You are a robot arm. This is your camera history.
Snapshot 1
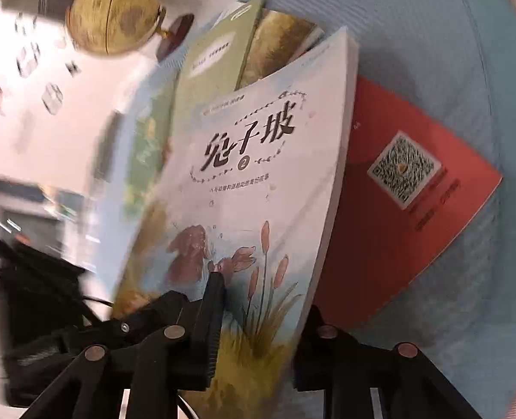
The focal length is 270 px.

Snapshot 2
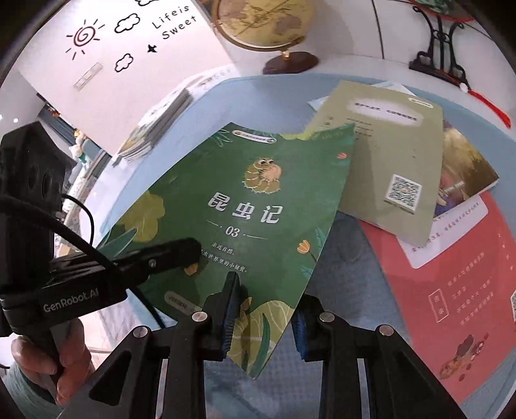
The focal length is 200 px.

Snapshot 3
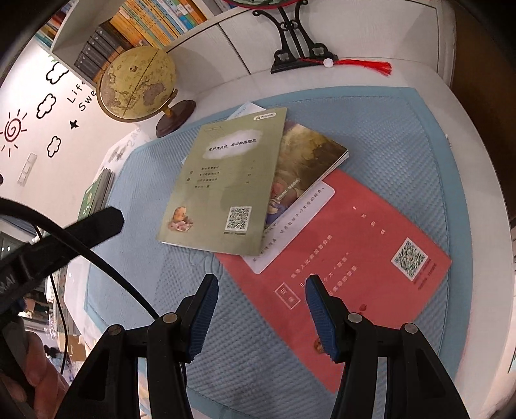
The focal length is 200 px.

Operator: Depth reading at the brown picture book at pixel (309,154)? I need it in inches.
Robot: 8.4 inches
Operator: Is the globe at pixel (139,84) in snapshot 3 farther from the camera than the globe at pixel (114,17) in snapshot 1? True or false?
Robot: false
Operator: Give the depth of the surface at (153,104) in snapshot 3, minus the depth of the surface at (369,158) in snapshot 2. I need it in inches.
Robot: 6.5 inches
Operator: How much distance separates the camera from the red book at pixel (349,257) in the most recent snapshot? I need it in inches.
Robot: 6.6 inches
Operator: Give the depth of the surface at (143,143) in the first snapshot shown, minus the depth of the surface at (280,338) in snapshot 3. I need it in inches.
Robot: 9.4 inches
